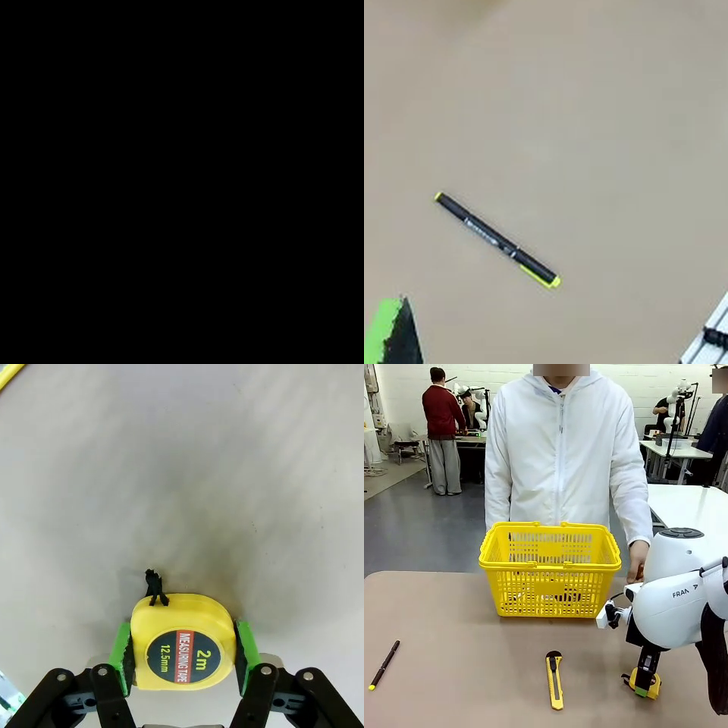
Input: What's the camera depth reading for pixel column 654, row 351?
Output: 535 mm
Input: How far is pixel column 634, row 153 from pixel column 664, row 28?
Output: 134 mm
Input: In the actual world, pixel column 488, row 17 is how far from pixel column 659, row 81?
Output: 179 mm
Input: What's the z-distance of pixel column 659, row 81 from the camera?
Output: 571 mm
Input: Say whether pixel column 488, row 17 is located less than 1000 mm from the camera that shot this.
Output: yep
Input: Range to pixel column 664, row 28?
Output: 580 mm
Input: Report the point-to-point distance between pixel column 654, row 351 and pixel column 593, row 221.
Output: 135 mm
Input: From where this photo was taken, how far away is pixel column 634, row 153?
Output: 558 mm
